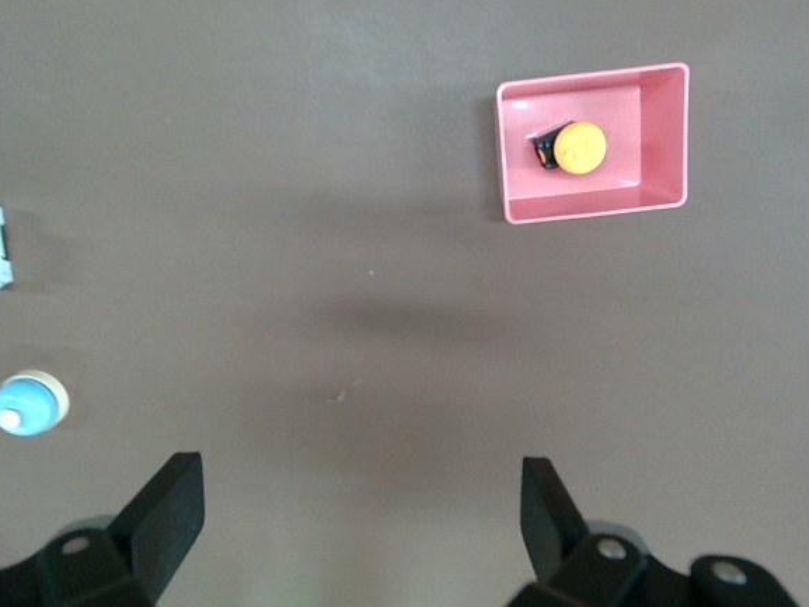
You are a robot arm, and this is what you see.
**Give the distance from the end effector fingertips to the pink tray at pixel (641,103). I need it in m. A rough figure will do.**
0.43m.

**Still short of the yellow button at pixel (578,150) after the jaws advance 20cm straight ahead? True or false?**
True.

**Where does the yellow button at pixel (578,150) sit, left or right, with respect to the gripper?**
Right.

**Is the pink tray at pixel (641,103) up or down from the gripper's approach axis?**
Up.

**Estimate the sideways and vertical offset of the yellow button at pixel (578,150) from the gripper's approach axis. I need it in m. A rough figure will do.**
Right: 0.15m; up: 0.12m.

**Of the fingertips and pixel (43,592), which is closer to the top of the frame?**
The fingertips.

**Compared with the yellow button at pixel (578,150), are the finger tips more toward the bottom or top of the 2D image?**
Bottom.

